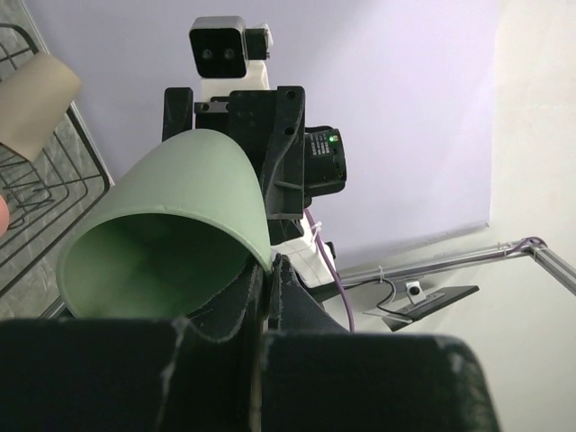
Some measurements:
<question>Guess how far pixel (154, 189) is from the lens.</question>
<answer>About 12.1 cm</answer>
<question>Estimate how far from the lens pixel (376, 137) is.</question>
<answer>About 81.5 cm</answer>
<question>What's the distance from my viewpoint to pixel (130, 146)?</question>
<answer>About 81.4 cm</answer>
<question>Range to pixel (514, 137)?</question>
<answer>About 85.8 cm</answer>
<question>Estimate how far from the lens pixel (154, 293) is.</question>
<answer>About 16.5 cm</answer>
<question>Based on this photo, what's the distance between pixel (274, 26) and pixel (154, 189)?</question>
<answer>About 68.7 cm</answer>
